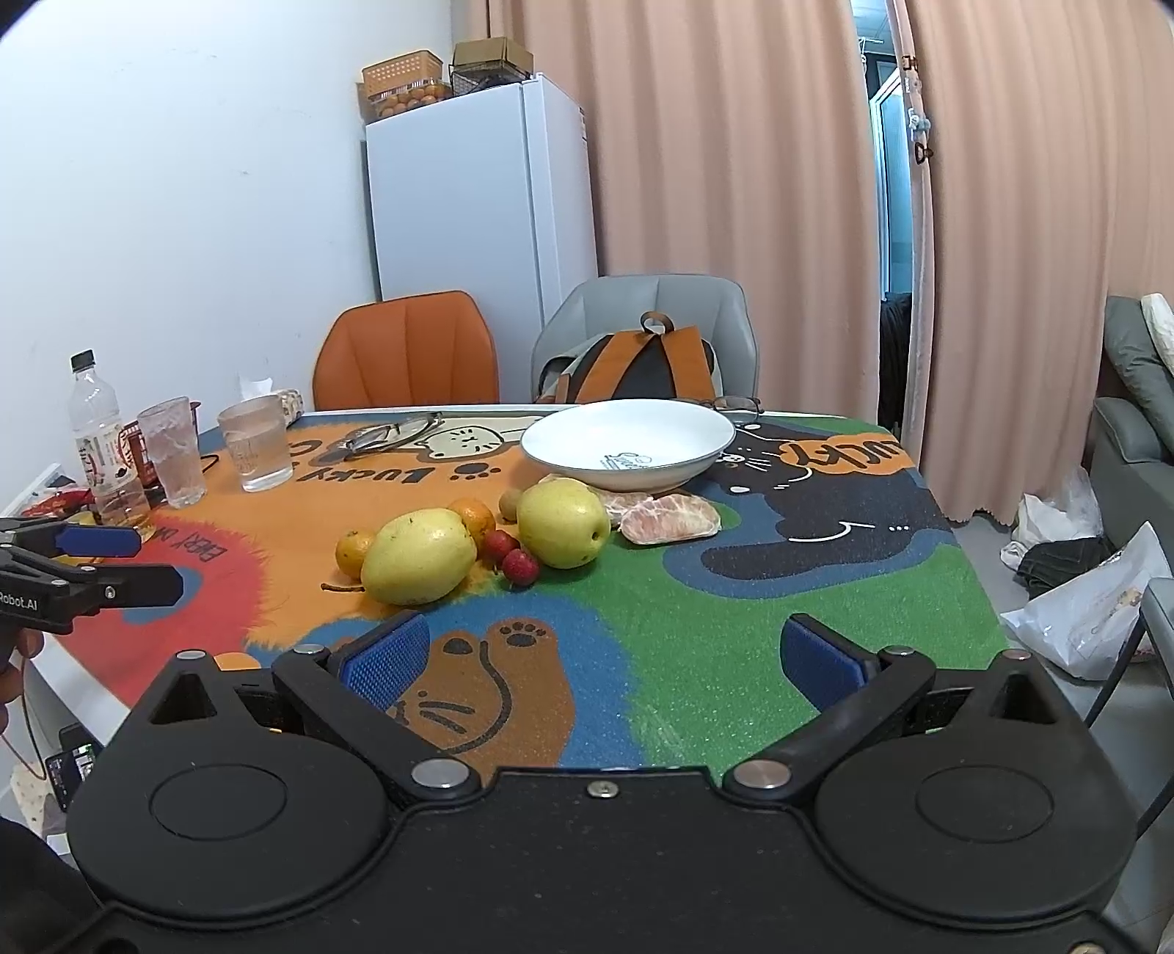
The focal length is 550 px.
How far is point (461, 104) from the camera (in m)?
1.133
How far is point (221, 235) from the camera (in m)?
0.869
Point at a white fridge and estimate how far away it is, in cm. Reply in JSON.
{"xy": [478, 221], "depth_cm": 126.1}
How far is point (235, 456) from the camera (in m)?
0.545
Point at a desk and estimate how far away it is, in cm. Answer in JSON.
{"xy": [771, 588], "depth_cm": 34.4}
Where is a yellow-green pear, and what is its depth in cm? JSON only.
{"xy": [563, 523], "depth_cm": 35.5}
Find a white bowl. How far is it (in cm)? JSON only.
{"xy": [628, 445], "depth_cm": 57.8}
